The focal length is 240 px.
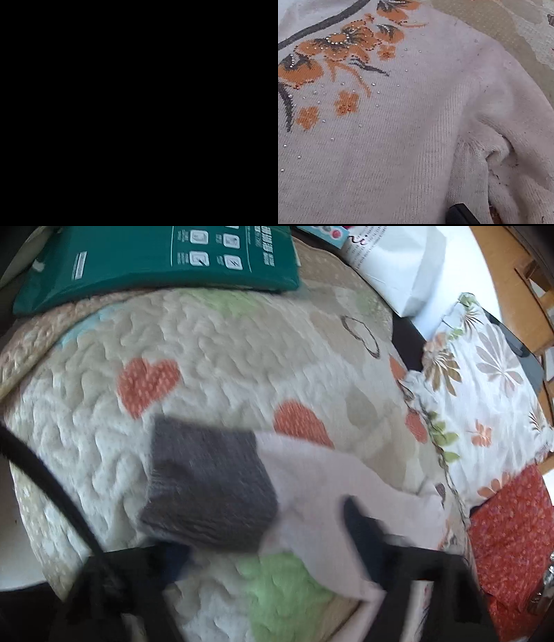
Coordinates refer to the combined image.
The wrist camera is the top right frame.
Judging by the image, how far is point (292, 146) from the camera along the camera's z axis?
0.364 feet

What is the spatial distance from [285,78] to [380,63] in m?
0.069

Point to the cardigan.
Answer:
(353, 142)

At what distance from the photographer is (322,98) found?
0.137 meters

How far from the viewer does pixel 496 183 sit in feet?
0.404

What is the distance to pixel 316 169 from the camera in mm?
106

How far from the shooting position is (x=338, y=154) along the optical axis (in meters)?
0.115

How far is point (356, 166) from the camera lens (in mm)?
113

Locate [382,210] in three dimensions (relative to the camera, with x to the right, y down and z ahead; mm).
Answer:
(-14, 45, 100)

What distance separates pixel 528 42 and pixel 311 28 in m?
0.246

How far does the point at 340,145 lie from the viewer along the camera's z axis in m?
0.118

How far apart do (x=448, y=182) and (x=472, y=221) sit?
2.5 cm

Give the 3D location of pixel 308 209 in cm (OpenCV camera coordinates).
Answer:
(-4.7, 4.5, 9.2)

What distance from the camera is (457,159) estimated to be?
12.1cm

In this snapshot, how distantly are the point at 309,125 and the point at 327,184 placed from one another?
1.49 inches

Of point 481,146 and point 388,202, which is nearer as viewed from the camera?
point 388,202
